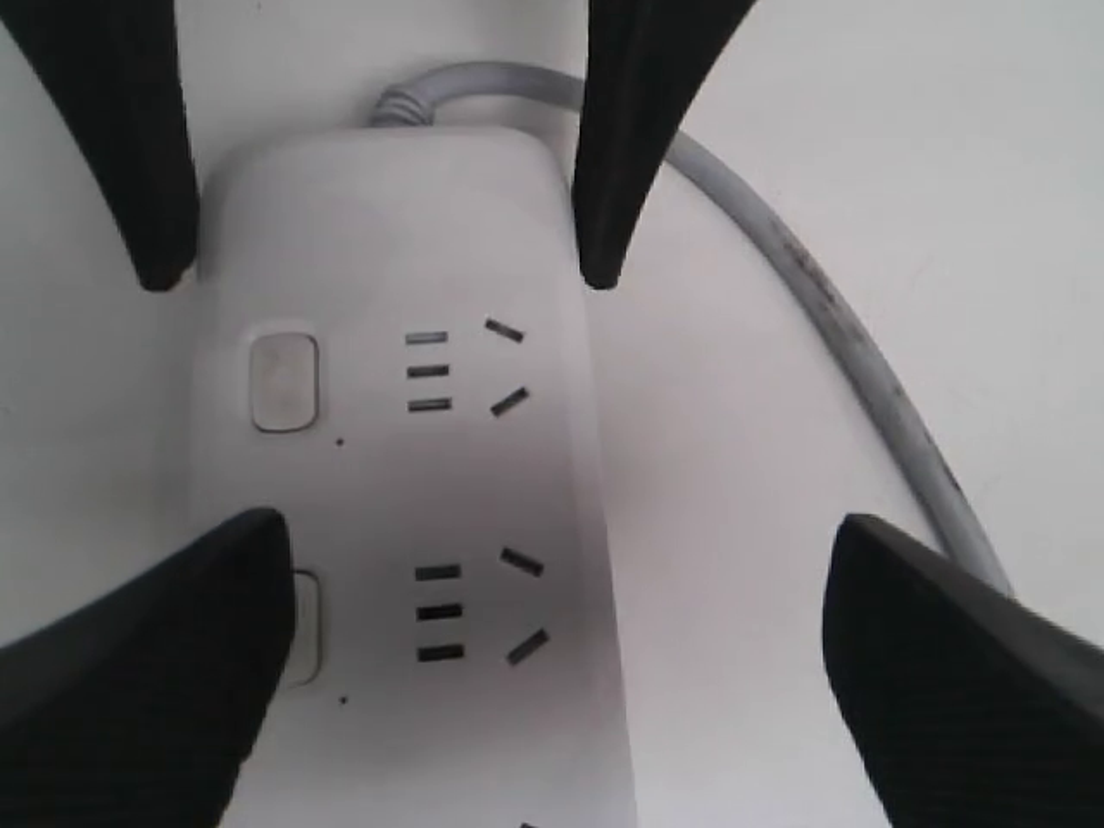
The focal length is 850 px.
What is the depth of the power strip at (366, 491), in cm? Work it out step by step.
True size ~ 7.2 cm
Edge pixels: (192, 509), (595, 468)
Size in the image = sqrt((595 - 192)**2 + (509 - 468)**2) = 405 px
Distance from the camera = focal length * true size / size in the image = 850 * 7.2 / 405 = 15.1 cm
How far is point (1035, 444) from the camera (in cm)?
19.3
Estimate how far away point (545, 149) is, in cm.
17.8
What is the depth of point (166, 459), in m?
0.18
